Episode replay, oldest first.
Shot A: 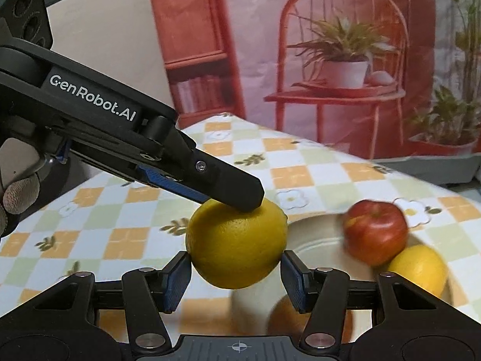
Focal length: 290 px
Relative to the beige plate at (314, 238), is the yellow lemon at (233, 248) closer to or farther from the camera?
closer
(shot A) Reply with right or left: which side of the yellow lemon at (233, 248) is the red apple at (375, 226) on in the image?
right
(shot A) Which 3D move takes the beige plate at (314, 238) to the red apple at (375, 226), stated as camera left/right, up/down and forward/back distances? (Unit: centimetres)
right by 3.8; up by 1.9; back by 6.0
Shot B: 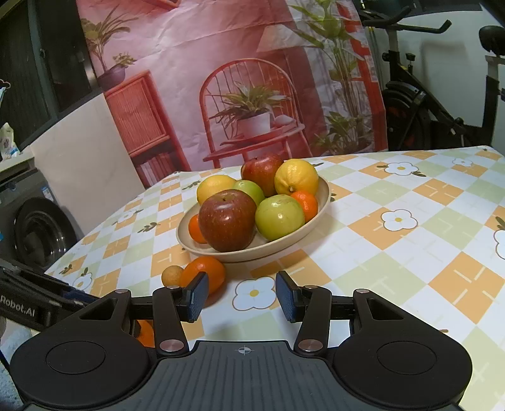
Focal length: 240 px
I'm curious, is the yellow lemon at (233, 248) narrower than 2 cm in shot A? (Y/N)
N.
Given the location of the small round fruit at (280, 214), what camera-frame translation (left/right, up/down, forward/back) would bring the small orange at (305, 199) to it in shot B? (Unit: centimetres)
left by 3.3; down by 1.7; back by 3.0
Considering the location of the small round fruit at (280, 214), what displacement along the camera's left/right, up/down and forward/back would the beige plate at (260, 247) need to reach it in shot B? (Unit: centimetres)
right by 1.7; up by 2.8; forward by 0.4
